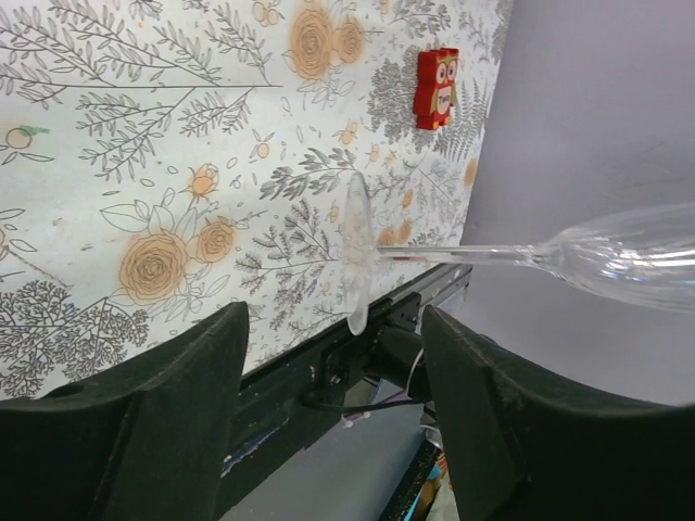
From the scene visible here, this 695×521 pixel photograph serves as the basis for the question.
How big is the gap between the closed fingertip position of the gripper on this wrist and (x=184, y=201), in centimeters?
13.1

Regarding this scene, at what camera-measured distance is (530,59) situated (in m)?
0.554

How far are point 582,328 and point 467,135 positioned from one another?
0.335m

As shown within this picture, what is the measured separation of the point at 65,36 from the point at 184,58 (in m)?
0.054

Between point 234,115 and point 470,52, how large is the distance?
13.27 inches

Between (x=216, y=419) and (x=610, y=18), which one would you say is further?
(x=610, y=18)

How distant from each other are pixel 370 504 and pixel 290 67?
26.44 inches

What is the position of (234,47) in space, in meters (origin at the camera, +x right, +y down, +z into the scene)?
(-0.057, -0.118, 0.229)

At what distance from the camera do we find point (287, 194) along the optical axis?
0.300 m

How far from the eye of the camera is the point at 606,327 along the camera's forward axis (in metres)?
0.599

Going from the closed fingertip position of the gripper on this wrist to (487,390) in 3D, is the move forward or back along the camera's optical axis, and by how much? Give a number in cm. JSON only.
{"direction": "back", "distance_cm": 6.4}

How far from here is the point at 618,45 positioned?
1.645 feet

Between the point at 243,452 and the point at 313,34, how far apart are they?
1.061 feet

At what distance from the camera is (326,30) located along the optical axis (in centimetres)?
28.1

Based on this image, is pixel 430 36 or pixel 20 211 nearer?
pixel 20 211

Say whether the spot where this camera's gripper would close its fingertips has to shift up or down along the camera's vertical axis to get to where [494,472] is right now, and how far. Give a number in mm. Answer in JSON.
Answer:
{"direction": "down", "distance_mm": 22}

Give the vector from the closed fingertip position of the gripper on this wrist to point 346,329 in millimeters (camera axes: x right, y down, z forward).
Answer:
(9, 48, 287)

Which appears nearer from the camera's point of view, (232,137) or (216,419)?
(216,419)

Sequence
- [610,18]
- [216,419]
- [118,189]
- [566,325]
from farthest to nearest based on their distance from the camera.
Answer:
[566,325]
[610,18]
[118,189]
[216,419]

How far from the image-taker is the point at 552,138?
563mm

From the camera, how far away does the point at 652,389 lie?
1.915ft

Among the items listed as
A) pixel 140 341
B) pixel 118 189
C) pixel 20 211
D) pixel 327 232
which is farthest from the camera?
pixel 327 232

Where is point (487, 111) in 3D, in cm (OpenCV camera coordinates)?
(19.6, -20.2, 56.0)

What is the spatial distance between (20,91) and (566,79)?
0.583 m

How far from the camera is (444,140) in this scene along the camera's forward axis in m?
0.483

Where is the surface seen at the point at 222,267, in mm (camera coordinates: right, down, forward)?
(-75, 2, 273)

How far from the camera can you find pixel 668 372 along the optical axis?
1.857 ft
